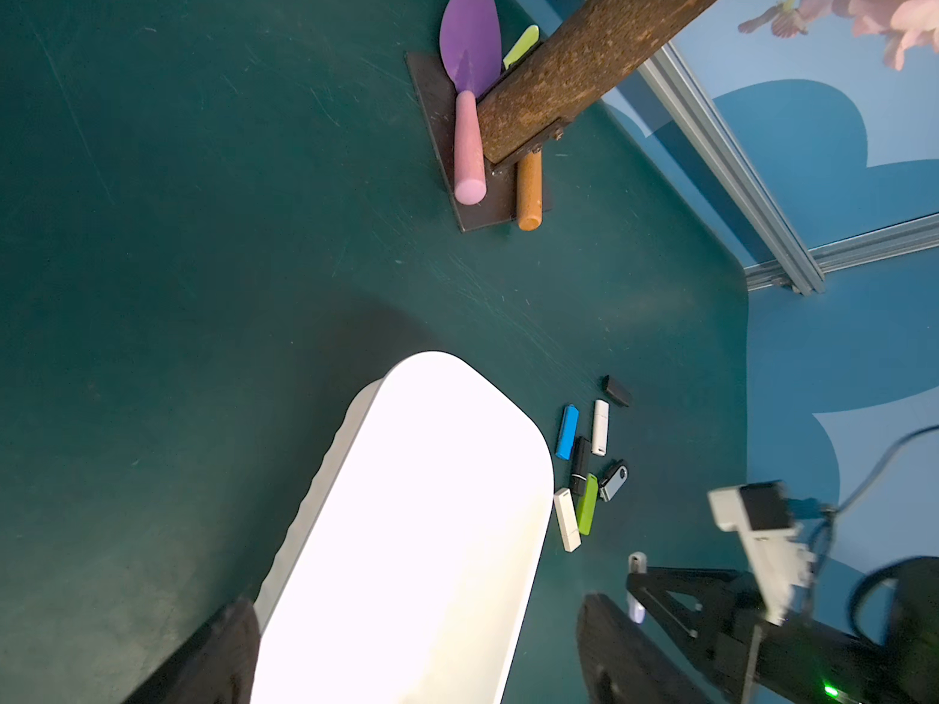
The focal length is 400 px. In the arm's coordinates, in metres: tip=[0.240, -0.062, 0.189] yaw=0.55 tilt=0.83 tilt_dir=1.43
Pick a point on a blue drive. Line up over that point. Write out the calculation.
Blue drive: at (569, 410)
Where the gripper would land: (250, 487)
Error right in the image ≈ 0.299 m
Error up in the image ≈ 0.046 m
Image right, in the arm's axes = (cos(yaw), sin(yaw)) = (cos(0.55), sin(0.55)) = (0.853, 0.523)
Image up, in the arm's axes = (-sin(yaw), cos(yaw)) = (-0.523, 0.853)
Move = error right · image right + error up · image up = 0.299 · (0.853, 0.523) + 0.046 · (-0.523, 0.853) = (0.231, 0.196) m
Goal = tip + move = (0.240, -0.062) + (0.231, 0.196) = (0.471, 0.134) m
Distance to move = √(0.231² + 0.196²) = 0.303 m
Already lined up (within 0.02 m)? 0.303 ≥ 0.02, so no
